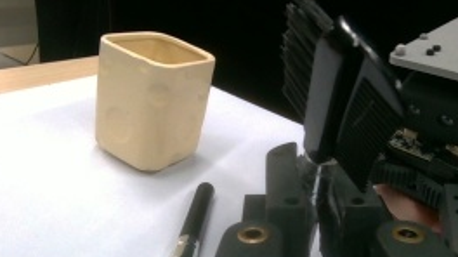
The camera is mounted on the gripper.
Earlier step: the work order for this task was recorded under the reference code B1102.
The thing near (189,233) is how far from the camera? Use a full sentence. The thing near (189,233) appears at a camera distance of 27.9 cm.
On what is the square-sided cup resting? The square-sided cup is resting on a white surface.
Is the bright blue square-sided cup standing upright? Yes, but it is cream, not blue.
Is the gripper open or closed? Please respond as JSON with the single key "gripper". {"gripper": "closed"}
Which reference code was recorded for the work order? The recorded reference code was B1102.
